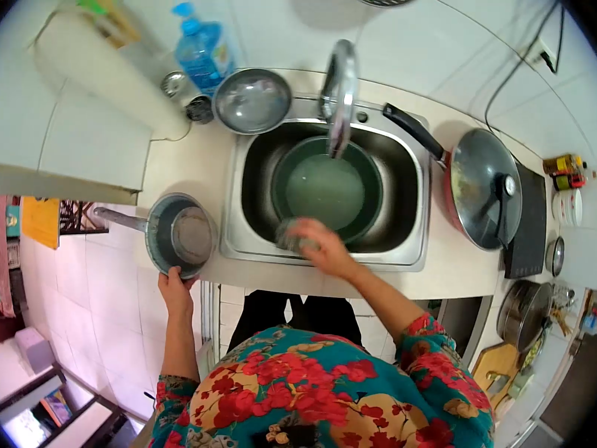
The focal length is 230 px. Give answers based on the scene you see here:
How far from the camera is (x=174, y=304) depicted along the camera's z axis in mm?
366

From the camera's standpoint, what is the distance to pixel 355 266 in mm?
397

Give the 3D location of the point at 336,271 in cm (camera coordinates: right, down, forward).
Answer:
(6.8, 8.5, 39.9)

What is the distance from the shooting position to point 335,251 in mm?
399

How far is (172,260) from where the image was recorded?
17.84 inches

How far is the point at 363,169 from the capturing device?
1.891 ft

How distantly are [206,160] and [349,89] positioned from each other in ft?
1.288

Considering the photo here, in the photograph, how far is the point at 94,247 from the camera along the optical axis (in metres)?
1.093

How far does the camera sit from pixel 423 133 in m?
0.391

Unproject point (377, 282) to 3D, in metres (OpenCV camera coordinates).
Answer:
(0.139, 0.101, 0.378)

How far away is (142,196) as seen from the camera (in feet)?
1.598

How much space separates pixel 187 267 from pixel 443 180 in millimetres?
622

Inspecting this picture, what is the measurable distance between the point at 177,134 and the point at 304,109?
317 mm

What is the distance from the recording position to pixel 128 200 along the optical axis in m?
0.457

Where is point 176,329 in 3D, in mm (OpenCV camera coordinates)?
(-223, 195, 349)
